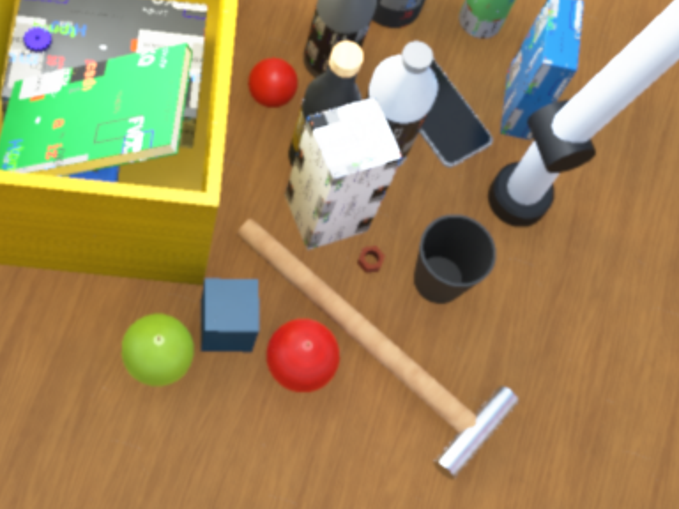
<question>Which is the closer of the two, pixel 205,108 or the box at 342,172?</question>
<answer>box at 342,172</answer>
<question>Please tell me the depth of the hammer at 389,356 as seen from the camera. Use metres.</question>
<answer>1.42</answer>
<question>Tell me how far into the scene the bottle at 340,15 sits, measured from the camera. Use metres.</question>
<answer>1.43</answer>
<question>Please report the distance between the lens and pixel 504,124. Use metres.</question>
<answer>1.55</answer>
